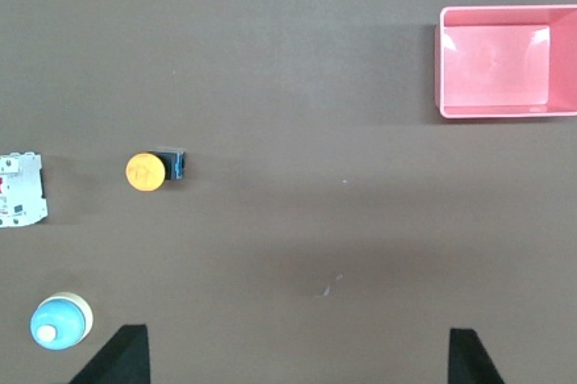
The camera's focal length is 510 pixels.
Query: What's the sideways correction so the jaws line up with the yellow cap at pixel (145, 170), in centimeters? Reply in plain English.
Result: The left/right displacement of the yellow cap at pixel (145, 170) relative to the tool tip is 17.9 cm left.
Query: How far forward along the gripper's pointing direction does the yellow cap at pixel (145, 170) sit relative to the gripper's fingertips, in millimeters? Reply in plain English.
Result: The remaining forward travel before the fingers are even with the yellow cap at pixel (145, 170) is 352 mm.
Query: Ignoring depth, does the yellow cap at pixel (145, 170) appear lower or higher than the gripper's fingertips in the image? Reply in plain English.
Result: In the image, the yellow cap at pixel (145, 170) appears higher than the gripper's fingertips.
